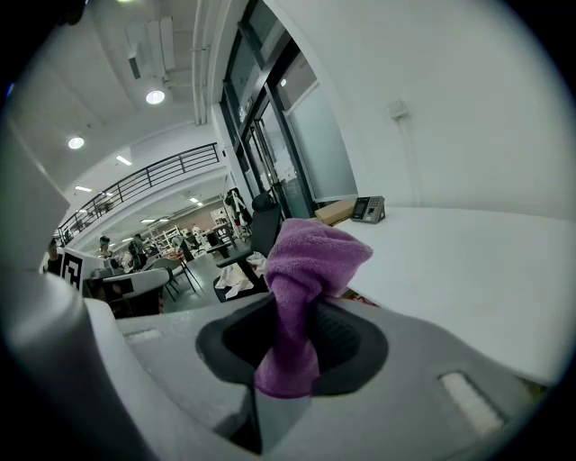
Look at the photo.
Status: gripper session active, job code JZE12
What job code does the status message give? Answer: The job code is JZE12.
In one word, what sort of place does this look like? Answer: Office
How far do you reckon point (190, 206) is from the cloth @ (310, 261)? Answer: Going straight from point (190, 206) to the cloth @ (310, 261) covers 6.15 metres.
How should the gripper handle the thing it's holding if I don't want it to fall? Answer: Keep the jaws closed around the soft purple cloth and move it steadily so it doesn't slip out.
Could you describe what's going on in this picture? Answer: A gripper is holding a bunched purple cloth beside a white tabletop in a bright indoor space. Behind it are an office chair, tall dark-framed glass panels and a busy work area. An upper level with a dark railing runs along the back under ceiling lights.
